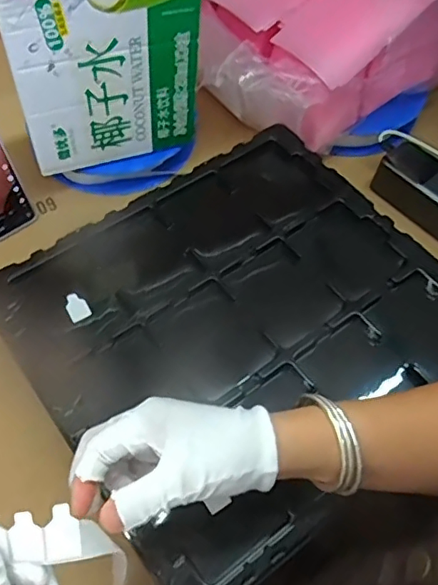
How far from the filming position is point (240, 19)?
23.71 inches

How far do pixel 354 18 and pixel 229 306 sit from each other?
1.189ft

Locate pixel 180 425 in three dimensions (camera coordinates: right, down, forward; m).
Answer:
(-0.024, 0.081, 0.337)

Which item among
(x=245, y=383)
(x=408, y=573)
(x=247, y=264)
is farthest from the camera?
(x=247, y=264)

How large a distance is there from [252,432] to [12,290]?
0.269m

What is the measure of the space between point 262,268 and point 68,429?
0.751ft

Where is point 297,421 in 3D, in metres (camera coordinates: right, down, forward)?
(0.050, 0.082, 0.356)

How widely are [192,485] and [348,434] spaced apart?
107 mm

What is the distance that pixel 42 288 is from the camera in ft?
1.633

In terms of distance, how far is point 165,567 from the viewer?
388 mm

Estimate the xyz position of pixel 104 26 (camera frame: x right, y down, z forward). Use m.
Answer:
(-0.102, -0.237, 0.488)

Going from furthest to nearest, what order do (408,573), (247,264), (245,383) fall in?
(247,264), (245,383), (408,573)

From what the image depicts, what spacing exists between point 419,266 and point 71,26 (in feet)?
1.273

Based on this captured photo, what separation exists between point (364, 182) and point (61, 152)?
14.59 inches

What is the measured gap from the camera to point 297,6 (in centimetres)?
61.9

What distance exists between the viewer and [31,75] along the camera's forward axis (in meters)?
0.500

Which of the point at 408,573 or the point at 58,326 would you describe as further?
the point at 58,326

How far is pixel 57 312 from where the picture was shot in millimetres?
493

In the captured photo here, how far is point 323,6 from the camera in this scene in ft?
2.059

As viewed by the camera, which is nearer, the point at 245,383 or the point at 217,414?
the point at 217,414

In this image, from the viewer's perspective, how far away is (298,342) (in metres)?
0.497

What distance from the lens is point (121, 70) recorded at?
53.5 centimetres

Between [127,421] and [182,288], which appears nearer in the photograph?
[127,421]
